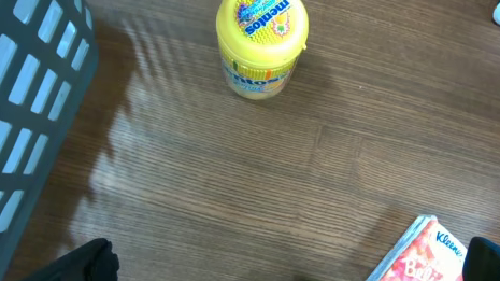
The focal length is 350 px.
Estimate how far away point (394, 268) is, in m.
0.26
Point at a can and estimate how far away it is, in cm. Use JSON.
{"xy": [262, 22], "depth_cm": 20.6}
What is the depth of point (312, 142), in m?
0.29
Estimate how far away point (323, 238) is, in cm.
28.0
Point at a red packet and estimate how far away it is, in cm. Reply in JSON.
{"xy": [415, 279], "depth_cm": 25.4}
